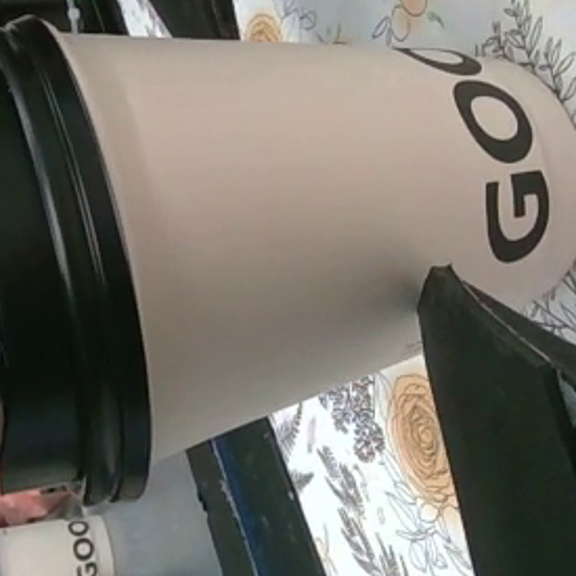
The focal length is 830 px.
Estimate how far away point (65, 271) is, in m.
0.120
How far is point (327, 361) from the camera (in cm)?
14.7
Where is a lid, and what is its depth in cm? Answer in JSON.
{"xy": [36, 233], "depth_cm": 12.2}
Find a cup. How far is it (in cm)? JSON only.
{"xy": [204, 227], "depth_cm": 12.7}
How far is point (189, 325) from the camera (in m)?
0.127
